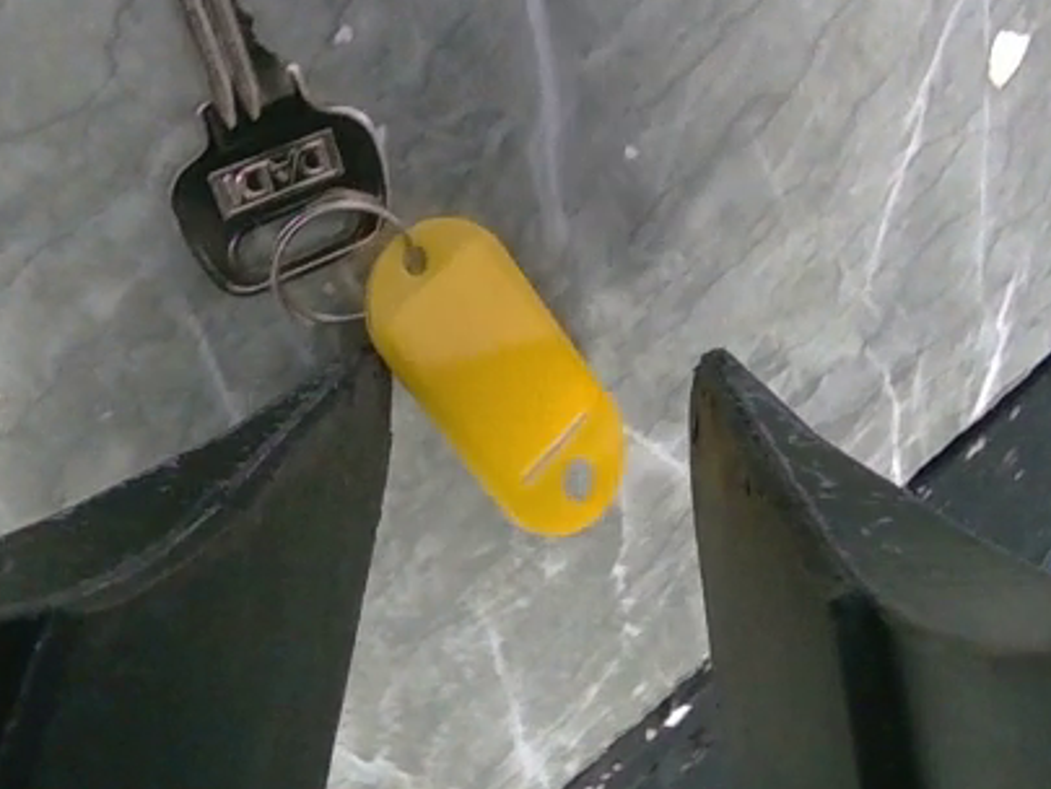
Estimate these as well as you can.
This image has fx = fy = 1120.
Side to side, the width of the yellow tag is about 2.0 centimeters.
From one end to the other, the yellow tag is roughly 4.7 centimeters.
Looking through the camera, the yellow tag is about 14.3 centimeters away.
